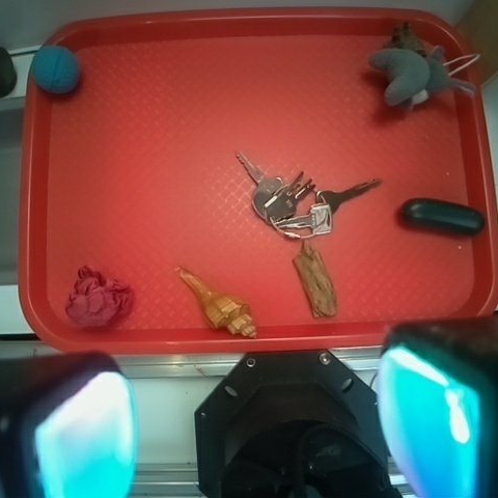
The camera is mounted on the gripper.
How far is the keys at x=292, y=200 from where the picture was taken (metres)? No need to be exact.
0.30 m.
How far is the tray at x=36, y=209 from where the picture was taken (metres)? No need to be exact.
0.29 m.
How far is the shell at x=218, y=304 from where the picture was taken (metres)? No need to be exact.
0.28 m.
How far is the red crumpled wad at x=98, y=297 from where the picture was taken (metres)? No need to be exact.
0.27 m.
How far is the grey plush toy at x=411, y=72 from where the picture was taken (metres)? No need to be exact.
0.27 m.
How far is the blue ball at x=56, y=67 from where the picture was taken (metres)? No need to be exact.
0.28 m.
